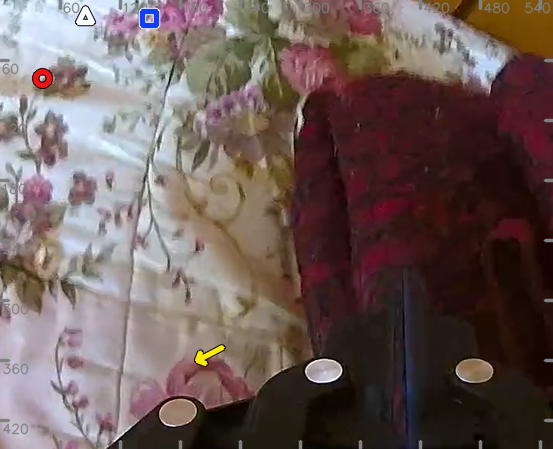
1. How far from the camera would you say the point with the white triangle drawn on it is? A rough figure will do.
277 millimeters
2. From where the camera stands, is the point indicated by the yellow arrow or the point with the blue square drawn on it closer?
The point indicated by the yellow arrow
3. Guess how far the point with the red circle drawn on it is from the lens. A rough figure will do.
246 millimeters
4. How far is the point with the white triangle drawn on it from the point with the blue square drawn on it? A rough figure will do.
47 millimeters
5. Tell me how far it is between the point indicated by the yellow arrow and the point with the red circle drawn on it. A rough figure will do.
182 millimeters
